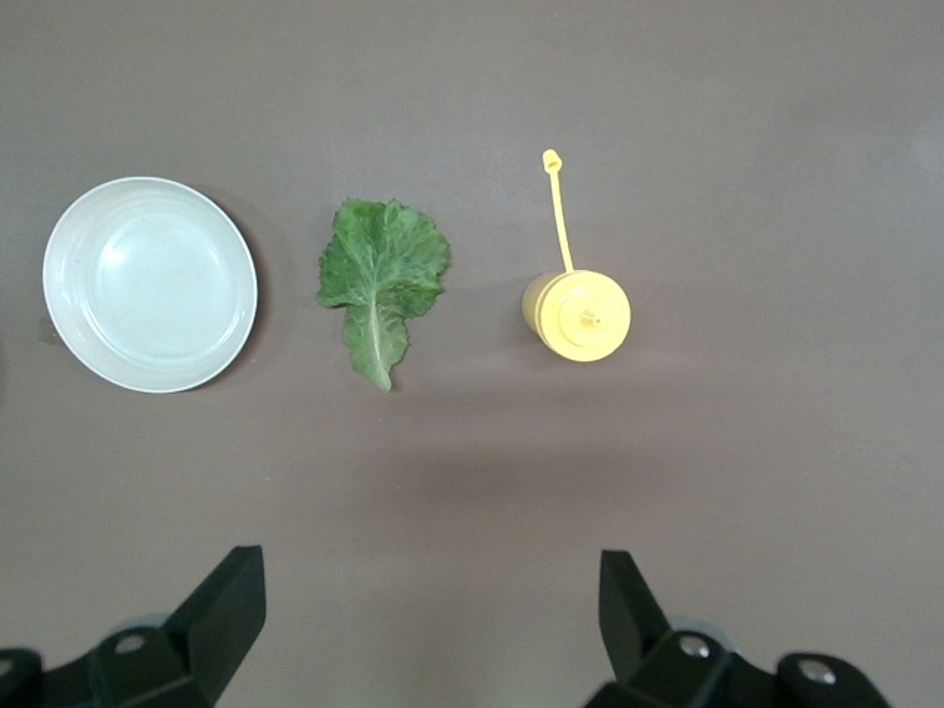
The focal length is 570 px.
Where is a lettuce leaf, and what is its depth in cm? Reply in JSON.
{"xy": [385, 258], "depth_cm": 53.0}
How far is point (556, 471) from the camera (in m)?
0.573
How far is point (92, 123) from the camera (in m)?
0.526
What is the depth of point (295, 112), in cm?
52.4
